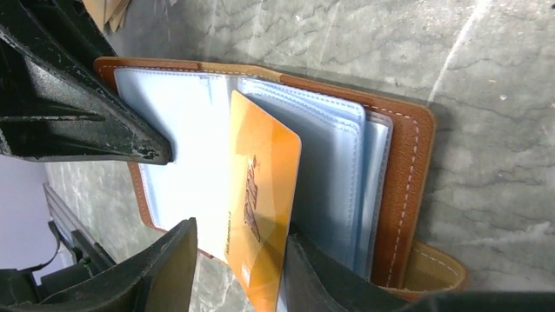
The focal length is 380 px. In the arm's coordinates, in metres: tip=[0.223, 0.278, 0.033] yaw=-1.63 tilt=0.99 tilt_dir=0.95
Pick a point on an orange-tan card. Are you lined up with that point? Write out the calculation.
Orange-tan card: pixel (265, 143)
Going straight down, the gripper lands at: (243, 226)
Gap right in the image ≈ 0.012 m
Gap up in the image ≈ 0.037 m
Image right, in the arm's axes = (cos(yaw), sin(yaw)) = (cos(-1.63), sin(-1.63)) = (-0.059, -0.998)
Image up, in the arm's axes = (-sin(yaw), cos(yaw)) = (0.998, -0.059)
Move = gap right × image right + gap up × image up = 0.012 × (-0.059, -0.998) + 0.037 × (0.998, -0.059) = (0.036, -0.014) m
Goal = tip + move = (0.223, 0.278) + (0.036, -0.014) = (0.259, 0.264) m
Length of the move = √(0.036² + (-0.014)²) = 0.039 m
Lined up (within 0.02 m)? 0.039 ≥ 0.02, so no
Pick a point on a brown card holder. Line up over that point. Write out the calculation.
Brown card holder: pixel (413, 269)
Going straight down, the gripper lands at: (243, 226)
Gap right in the image ≈ 0.061 m
Gap up in the image ≈ 0.006 m (measured parallel to the ground, though from here the point appears below the landing spot)
Image right, in the arm's axes = (cos(yaw), sin(yaw)) = (cos(-1.63), sin(-1.63)) = (-0.059, -0.998)
Image up, in the arm's axes = (-sin(yaw), cos(yaw)) = (0.998, -0.059)
Move = gap right × image right + gap up × image up = 0.061 × (-0.059, -0.998) + 0.006 × (0.998, -0.059) = (0.002, -0.061) m
Goal = tip + move = (0.223, 0.278) + (0.002, -0.061) = (0.225, 0.217) m
Length of the move = √(0.002² + (-0.061)²) = 0.061 m
Lined up before the move (within 0.02 m)? 0.061 ≥ 0.02, so no
